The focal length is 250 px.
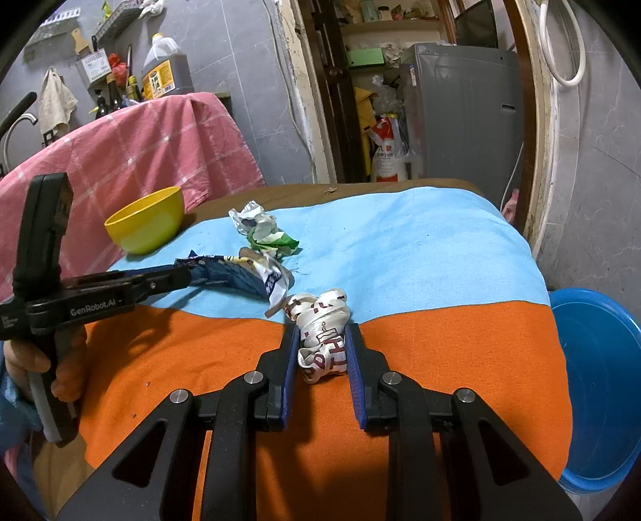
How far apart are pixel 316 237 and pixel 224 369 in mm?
138

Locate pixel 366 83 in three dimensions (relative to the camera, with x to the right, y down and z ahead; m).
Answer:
(0.312, -1.166, 1.224)

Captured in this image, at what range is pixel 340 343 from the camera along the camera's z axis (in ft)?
0.350

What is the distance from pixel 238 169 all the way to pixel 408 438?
26.08 inches

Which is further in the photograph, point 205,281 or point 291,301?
point 205,281

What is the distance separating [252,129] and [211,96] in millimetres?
176

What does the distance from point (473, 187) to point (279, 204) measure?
0.731 feet

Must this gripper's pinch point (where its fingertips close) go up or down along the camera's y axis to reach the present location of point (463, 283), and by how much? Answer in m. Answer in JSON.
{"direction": "up", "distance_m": 0.028}

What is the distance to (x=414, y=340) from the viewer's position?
10.1 centimetres

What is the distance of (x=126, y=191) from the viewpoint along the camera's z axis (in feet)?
1.076

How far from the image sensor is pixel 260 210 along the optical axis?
23.7 cm

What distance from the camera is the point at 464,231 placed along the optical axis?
0.142 m

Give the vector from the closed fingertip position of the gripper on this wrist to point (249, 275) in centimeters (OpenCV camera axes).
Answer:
(-4.9, -3.1, 3.9)

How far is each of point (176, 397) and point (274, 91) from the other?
72.5cm

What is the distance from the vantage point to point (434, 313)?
10.7 centimetres

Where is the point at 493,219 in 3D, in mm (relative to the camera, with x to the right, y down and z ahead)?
(129, -35, 144)

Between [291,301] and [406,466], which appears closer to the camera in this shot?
[406,466]

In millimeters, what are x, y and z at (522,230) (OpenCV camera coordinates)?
(717, -129, 634)

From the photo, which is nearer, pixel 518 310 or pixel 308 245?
pixel 518 310

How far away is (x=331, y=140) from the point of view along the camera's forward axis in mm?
677

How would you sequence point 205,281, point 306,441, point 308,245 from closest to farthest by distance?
1. point 306,441
2. point 205,281
3. point 308,245

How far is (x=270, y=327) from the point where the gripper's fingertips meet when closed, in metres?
0.036

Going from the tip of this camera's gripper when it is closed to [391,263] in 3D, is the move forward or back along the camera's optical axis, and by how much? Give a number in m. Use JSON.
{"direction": "forward", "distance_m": 0.022}

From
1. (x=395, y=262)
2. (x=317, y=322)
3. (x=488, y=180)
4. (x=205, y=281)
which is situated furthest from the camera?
(x=488, y=180)

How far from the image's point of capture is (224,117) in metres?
0.516

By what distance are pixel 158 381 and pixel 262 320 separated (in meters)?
0.081

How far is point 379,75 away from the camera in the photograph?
1.158 m
